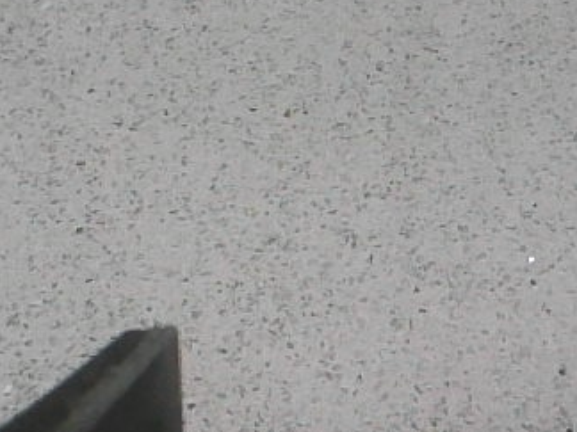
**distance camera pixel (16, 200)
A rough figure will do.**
The distance between the lens and pixel (16, 200) is 33 cm.

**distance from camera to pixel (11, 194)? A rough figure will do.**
From the viewpoint of this photo, pixel (11, 194) is 33 cm away.

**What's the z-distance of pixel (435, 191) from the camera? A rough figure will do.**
Along the camera's viewing axis, pixel (435, 191) is 32 cm out.

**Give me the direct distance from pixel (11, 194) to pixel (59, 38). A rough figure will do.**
As the crow flies, pixel (11, 194) to pixel (59, 38) is 8 cm.

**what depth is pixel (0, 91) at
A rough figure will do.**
The camera is separated from pixel (0, 91) by 36 cm.

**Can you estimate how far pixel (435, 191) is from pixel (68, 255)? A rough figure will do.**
The vector from pixel (68, 255) to pixel (435, 191) has a length of 13 cm.

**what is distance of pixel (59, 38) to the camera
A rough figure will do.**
From where the picture was taken, pixel (59, 38) is about 37 cm away.

